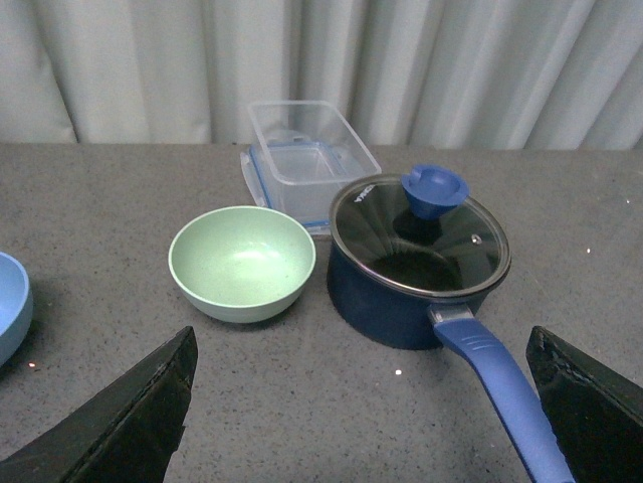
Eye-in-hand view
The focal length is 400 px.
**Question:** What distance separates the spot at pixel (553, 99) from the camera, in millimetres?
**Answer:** Its depth is about 717 millimetres.

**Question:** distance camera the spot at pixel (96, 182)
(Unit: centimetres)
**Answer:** 52.1 centimetres.

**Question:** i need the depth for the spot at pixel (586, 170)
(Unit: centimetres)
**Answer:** Depth: 72.4 centimetres.

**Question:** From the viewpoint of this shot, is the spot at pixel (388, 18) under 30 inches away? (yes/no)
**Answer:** yes

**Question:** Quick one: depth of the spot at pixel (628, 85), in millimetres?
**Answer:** 712 millimetres, roughly.

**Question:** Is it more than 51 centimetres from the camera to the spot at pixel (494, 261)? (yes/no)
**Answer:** no

